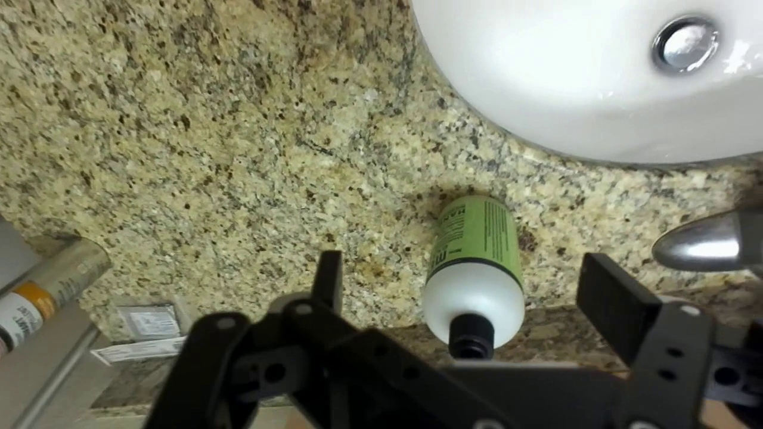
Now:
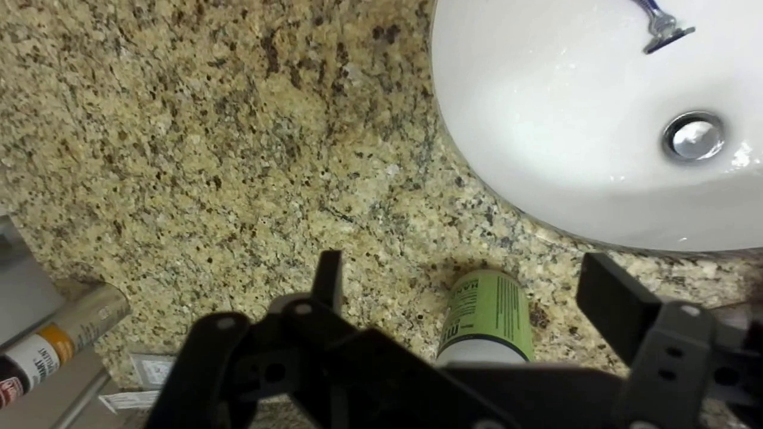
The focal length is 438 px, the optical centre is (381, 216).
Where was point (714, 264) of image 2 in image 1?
[704, 173]
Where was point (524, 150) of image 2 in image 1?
[508, 70]
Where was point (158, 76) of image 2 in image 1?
[105, 5]
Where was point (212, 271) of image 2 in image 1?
[191, 217]
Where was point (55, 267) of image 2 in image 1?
[26, 225]
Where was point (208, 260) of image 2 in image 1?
[186, 206]
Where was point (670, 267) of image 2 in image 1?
[659, 179]
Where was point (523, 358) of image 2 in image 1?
[512, 280]
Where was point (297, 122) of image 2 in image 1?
[264, 48]
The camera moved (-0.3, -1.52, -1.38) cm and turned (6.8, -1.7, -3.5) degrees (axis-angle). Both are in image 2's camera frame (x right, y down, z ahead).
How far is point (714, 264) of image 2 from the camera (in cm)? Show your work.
Same point in image 1: (704, 173)
Lens distortion: small
With the camera's turn undone = (704, 173) rotated by (-6.8, 1.7, 3.5) degrees = (724, 245)
Disparity in y = 245 − 264 = -19 px
Pixels from centre = 245 − 216 = 29 px
Depth = (focal length × move down − pixels from centre × move ahead) ÷ disparity = (438 × (-1.52) − 29 × (-1.38)) ÷ (-19) = (-665.76 − (-40.02)) ÷ (-19) = -625.74 ÷ (-19) = 32.9 cm
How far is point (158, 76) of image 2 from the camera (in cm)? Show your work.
Same point in image 1: (105, 5)
Lens distortion: small
With the camera's turn undone = (105, 5) rotated by (-6.8, 1.7, 3.5) degrees = (147, 54)
Disparity in y = 54 − 76 = -22 px
Pixels from centre = 54 − 216 = -162 px
Depth = (focal length × move down − pixels from centre × move ahead) ÷ disparity = (438 × (-1.52) − (-162) × (-1.38)) ÷ (-22) = (-665.76 − 223.56) ÷ (-22) = -889.32 ÷ (-22) = 40.4 cm
